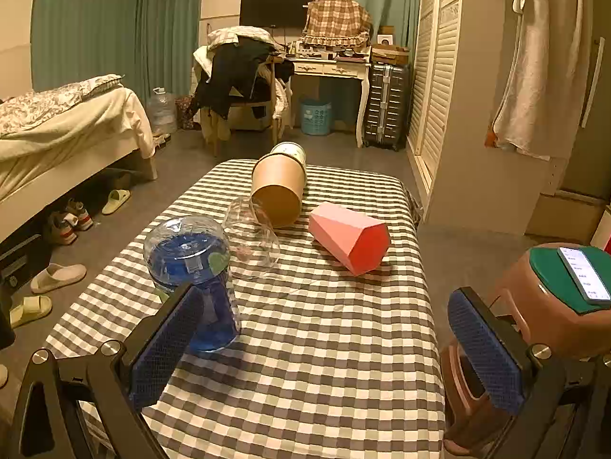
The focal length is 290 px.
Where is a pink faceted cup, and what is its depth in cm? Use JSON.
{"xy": [351, 237], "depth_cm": 32.2}
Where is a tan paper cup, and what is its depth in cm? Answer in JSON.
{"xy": [278, 186], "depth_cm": 39.3}
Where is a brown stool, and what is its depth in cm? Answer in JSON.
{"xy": [561, 320], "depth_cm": 33.5}
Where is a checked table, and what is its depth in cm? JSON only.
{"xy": [327, 358], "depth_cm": 23.9}
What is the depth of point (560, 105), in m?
1.012
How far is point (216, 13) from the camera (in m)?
2.563
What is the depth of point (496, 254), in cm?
124.6
